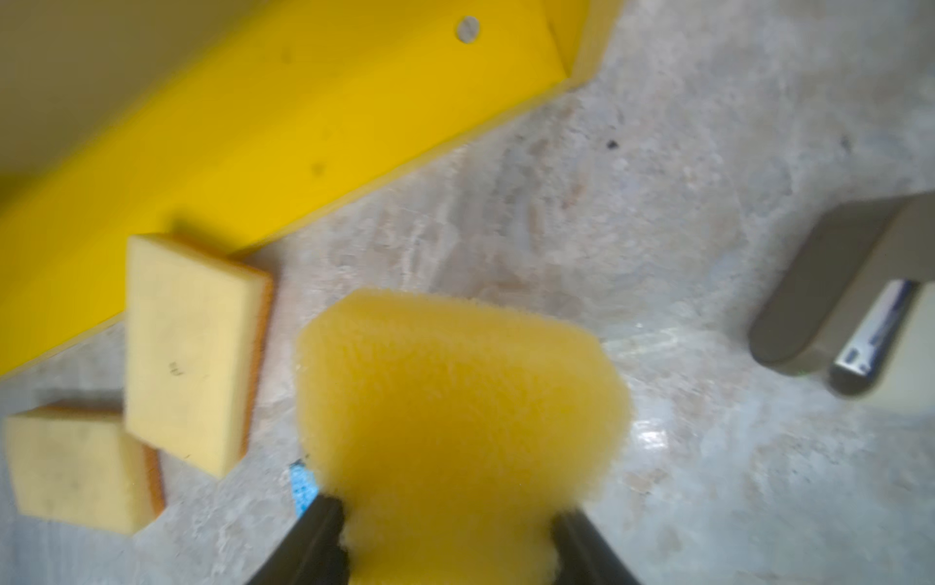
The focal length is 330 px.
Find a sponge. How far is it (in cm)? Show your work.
Pixel: (83, 472)
Endpoints: (78, 524), (89, 411)
Size in the image = sqrt((89 - 78)^2 + (524 - 411)^2) = 114 px
Physical size ≈ 7.8 cm
Depth = focal length * physical size / size in the image = 330 * 7.8 / 114 = 22.6 cm
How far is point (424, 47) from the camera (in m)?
0.142
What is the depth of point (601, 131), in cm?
14.0
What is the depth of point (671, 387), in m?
0.142
